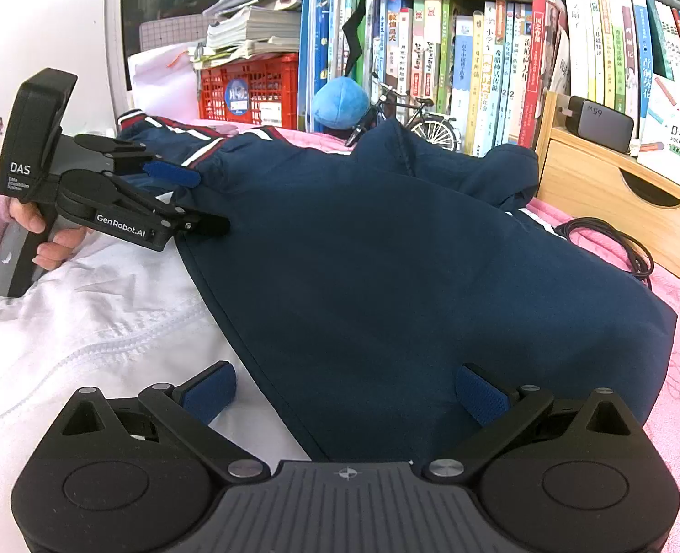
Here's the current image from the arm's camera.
Query: The spot at column 123, row 210 and the spot at column 466, row 215: which is further from the camera? Answer in a sentence.
Result: My answer is the spot at column 466, row 215.
Query: In this photo, does the spot at column 373, row 348 lie less than 0.07 m from the point the shot was taken from?
Result: No
Query: Using depth, how far is the spot at column 466, row 215 from the spot at column 391, row 393? Tell me briefly.
Result: Approximately 0.142 m.
Query: Find the depth of the spot at column 255, row 227. Tell me briefly.
Result: Estimated at 0.237 m.
Query: If you stretched a string from the spot at column 255, row 227 straight to the spot at column 59, row 283, how long would it be? Tell me briefly.
Result: Somewhere around 0.156 m.
